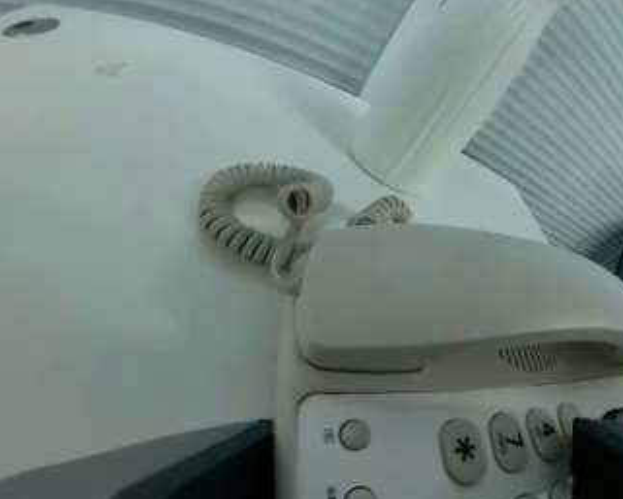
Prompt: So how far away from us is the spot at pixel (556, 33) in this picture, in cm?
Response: 26.5 centimetres

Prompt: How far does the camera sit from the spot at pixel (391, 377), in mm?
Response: 92 millimetres

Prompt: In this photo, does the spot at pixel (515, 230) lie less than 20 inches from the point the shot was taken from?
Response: Yep

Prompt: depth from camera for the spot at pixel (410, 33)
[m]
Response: 0.311 metres

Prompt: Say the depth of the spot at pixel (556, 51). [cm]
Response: 28.1 centimetres

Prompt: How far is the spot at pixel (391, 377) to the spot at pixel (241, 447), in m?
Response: 0.052 metres

